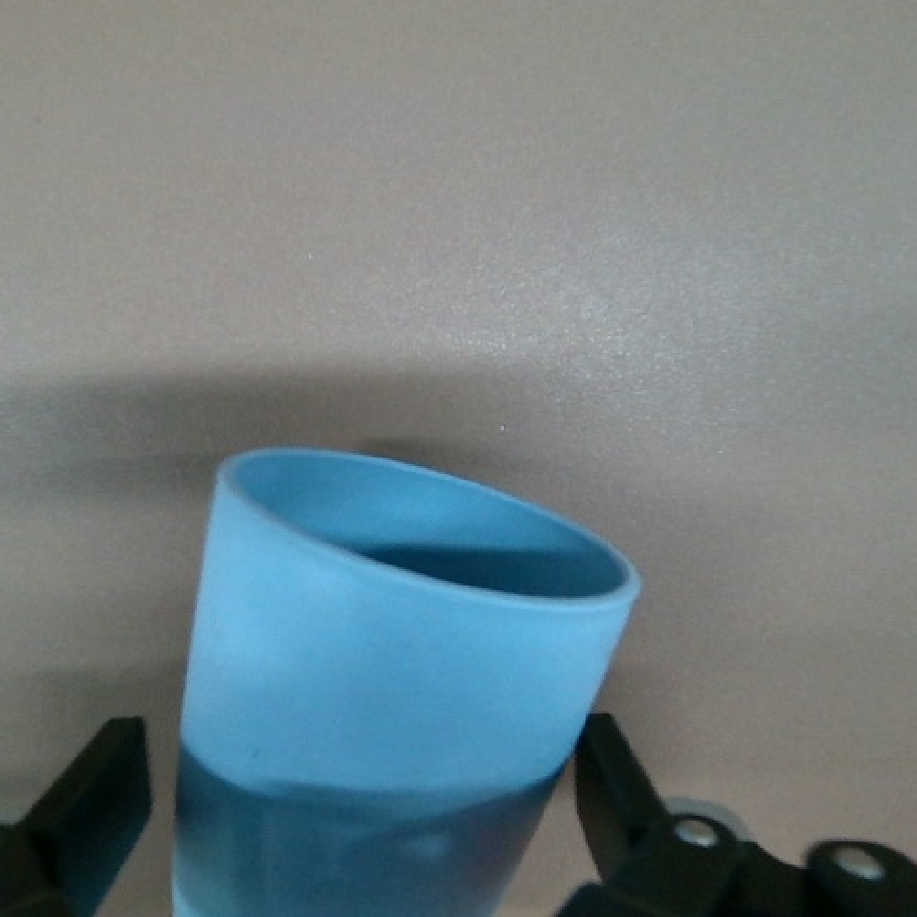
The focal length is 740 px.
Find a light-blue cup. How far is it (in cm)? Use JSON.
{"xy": [409, 629], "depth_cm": 10.3}
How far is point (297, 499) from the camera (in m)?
0.147
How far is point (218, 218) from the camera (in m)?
0.168
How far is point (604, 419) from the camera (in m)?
0.171
